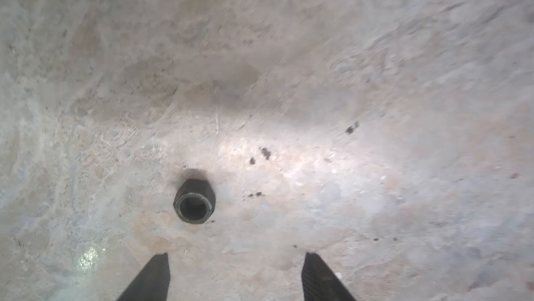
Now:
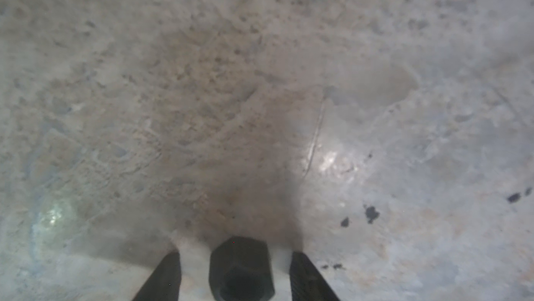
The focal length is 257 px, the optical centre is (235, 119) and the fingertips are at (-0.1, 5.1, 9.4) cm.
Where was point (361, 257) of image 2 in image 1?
[271, 185]
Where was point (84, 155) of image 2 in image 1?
[96, 138]
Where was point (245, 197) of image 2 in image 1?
[188, 152]
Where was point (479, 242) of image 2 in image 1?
[343, 164]
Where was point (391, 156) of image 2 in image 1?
[263, 114]
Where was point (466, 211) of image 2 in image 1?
[325, 143]
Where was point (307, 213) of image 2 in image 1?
[227, 157]
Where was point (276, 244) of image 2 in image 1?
[215, 181]
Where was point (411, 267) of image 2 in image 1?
[307, 188]
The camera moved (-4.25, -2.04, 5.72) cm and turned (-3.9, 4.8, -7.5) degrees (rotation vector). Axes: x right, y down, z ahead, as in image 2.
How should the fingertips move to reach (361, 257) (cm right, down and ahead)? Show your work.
In image 1: (271, 185)
Lens distortion: small
With the camera's turn undone = (271, 185) rotated by (3.9, -4.8, 7.5) degrees = (241, 169)
Disparity in x = 241 - 361 = -120 px
Pixels from centre = 241 - 235 = 6 px
Depth = (focal length * move right - pixels from centre * move ahead) / disparity = (257 * (-4.25) - 6 * 5.72) / (-120) = (-1092.25 - 34.32) / (-120) = -1126.57 / (-120) = 9.4 cm
Right of the camera ~ 4.6 cm
Down from the camera ~ 4.7 cm
From the fingertips = (right, down, depth) - fingertips = (4.6, 4.7, 9.4) - (-0.1, 5.1, 9.4) = (4.7, -0.4, 0.0) cm
Is that point where the fingertips would close? maybe
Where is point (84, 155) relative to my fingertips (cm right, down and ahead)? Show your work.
In image 1: (96, 138)
Lens distortion: small
With the camera's turn undone = (96, 138) rotated by (3.9, -4.8, 7.5) degrees = (67, 100)
Disparity in y = 100 - 155 = -55 px
Pixels from centre = 100 - 119 = -19 px
Depth = (focal length * move down - pixels from centre * move ahead) / disparity = (257 * (-2.04) - (-19) * 5.72) / (-55) = (-524.28 - (-108.68)) / (-55) = -415.6 / (-55) = 7.6 cm
Right of the camera = (x - centre x) * depth / focal length = (84 - 235) * 7.6 / 257 = -4.5 cm
Down from the camera = (y - centre y) * depth / focal length = (155 - 119) * 7.6 / 257 = 1.1 cm
From the fingertips = (right, down, depth) - fingertips = (-4.5, 1.1, 7.6) - (-0.1, 5.1, 9.4) = (-4.4, -4.0, -1.8) cm
Is that point where the fingertips would close? no
